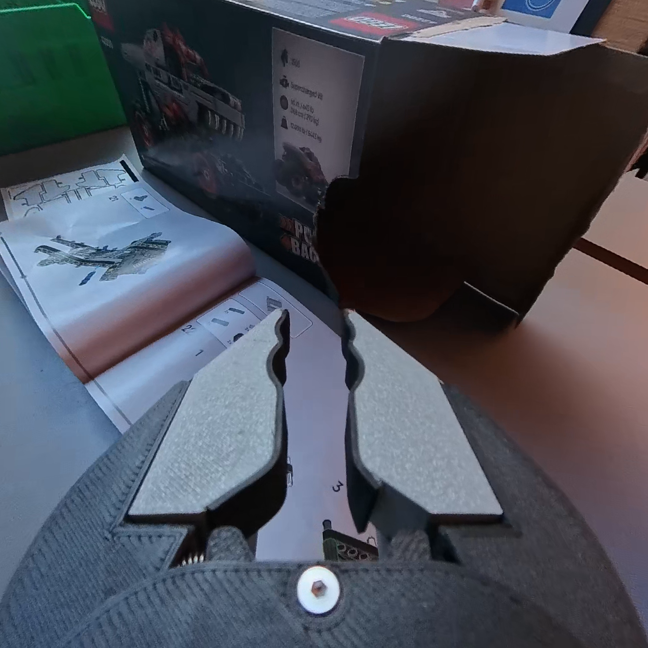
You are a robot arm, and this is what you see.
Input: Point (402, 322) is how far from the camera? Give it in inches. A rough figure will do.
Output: 9 in
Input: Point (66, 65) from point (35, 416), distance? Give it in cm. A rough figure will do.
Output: 34 cm
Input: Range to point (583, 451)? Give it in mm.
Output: 185 mm
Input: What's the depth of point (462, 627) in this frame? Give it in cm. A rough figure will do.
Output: 4 cm
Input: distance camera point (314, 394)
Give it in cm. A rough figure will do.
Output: 20 cm
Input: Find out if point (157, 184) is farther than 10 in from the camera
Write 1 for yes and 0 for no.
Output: 1
